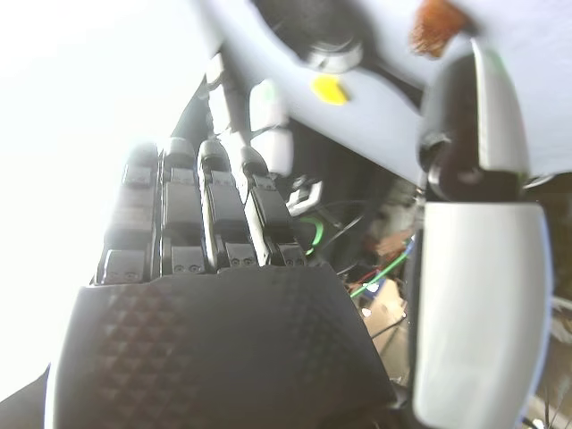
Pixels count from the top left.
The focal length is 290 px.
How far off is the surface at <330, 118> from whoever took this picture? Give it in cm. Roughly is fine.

The depth is 65 centimeters.

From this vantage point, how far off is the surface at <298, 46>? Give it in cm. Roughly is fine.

Roughly 37 centimeters from the viewpoint.

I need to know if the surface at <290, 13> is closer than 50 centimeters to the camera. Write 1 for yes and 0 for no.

1

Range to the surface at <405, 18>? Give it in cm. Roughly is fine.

Estimated at 27 centimeters.

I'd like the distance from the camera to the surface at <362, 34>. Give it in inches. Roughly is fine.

Roughly 13 inches from the viewpoint.

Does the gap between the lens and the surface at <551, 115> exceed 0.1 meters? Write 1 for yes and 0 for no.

1

